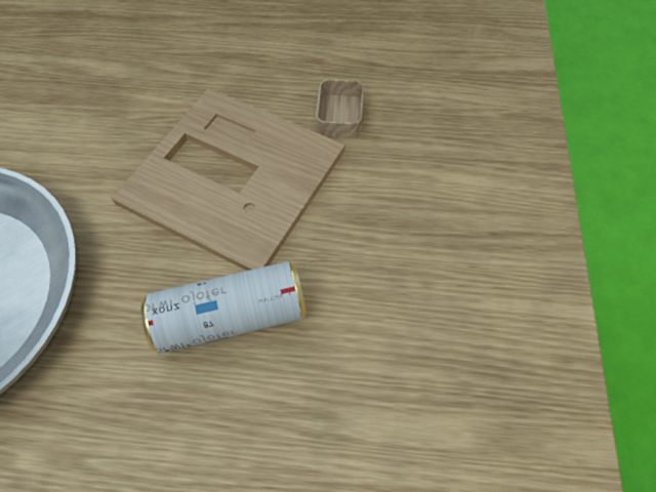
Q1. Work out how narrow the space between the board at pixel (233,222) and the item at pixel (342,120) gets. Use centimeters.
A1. about 0.6 centimetres

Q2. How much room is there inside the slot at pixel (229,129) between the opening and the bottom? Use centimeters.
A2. about 0.5 centimetres

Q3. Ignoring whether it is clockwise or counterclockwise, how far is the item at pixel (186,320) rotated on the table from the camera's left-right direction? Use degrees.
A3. about 15 degrees

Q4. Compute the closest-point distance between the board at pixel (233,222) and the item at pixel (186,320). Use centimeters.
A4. about 1.0 centimetres

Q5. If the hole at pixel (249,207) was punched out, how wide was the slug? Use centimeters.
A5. about 1.1 centimetres

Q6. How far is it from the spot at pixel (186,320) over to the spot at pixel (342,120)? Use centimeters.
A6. about 29.4 centimetres

